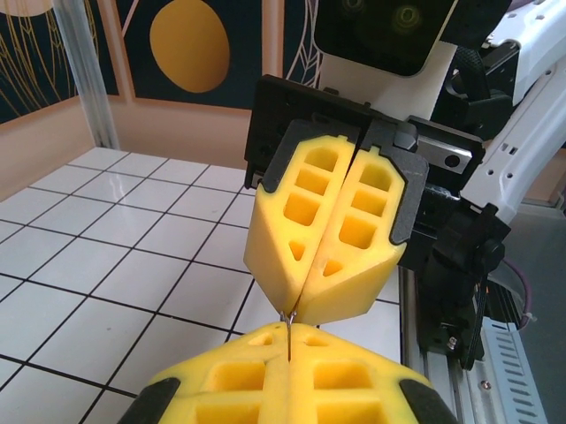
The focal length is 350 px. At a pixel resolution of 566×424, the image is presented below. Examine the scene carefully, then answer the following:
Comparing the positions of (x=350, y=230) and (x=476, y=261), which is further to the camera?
(x=476, y=261)

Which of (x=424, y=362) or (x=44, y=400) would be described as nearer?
(x=44, y=400)

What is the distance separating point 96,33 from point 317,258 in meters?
0.86

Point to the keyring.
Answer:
[293,314]

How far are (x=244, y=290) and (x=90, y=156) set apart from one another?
0.55 meters

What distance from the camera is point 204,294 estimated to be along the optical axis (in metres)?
0.47

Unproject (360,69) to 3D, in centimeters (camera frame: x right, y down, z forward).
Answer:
(3.1, -5.7, 13.8)

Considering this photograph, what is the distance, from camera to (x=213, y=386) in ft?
0.22

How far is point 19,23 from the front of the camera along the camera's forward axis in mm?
643

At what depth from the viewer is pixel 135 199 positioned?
2.130 ft

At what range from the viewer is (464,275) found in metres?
0.41

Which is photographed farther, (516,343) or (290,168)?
(516,343)

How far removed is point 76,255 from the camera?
0.52 metres

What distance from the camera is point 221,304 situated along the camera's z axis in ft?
1.49

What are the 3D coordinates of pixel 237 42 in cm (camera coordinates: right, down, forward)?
(-8.6, -33.7, 68.5)

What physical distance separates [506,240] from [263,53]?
1.821 ft

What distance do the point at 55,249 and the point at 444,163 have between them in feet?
1.85

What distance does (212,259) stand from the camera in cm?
52.2
